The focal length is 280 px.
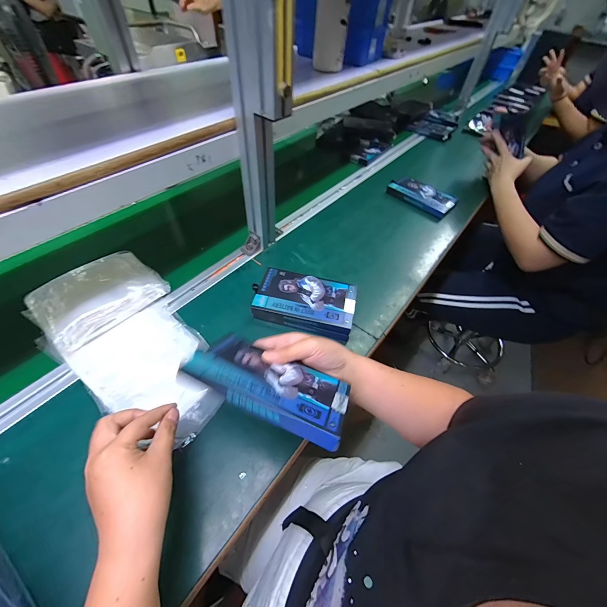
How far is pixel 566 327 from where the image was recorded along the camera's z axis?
2.610ft

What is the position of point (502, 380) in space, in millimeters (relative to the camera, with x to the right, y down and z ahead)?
(810, 314, 1128)

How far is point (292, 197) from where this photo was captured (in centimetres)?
101.4

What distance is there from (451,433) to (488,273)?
90.1 centimetres

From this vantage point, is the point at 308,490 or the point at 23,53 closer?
the point at 308,490

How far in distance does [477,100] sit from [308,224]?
4.354ft

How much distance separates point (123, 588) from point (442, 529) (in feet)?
0.76

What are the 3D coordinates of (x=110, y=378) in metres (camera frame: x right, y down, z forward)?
(-0.264, 0.102, 0.379)

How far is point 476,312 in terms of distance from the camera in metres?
0.86

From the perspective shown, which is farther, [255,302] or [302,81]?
[302,81]

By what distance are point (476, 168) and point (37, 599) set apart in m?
1.50

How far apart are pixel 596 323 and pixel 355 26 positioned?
97.1cm

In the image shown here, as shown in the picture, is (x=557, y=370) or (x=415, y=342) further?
(x=415, y=342)

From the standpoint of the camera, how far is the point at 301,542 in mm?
331

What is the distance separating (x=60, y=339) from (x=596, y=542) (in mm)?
553

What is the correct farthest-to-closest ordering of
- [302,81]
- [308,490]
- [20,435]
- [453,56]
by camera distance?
1. [453,56]
2. [302,81]
3. [308,490]
4. [20,435]

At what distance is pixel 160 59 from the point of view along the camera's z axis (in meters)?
1.73

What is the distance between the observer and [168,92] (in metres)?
0.61

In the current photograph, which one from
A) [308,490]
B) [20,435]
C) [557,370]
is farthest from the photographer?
[557,370]

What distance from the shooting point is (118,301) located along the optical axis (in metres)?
0.43

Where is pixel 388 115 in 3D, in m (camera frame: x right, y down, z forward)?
(0.306, -0.674, 0.993)

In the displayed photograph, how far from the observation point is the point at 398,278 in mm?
564

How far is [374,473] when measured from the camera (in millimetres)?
434
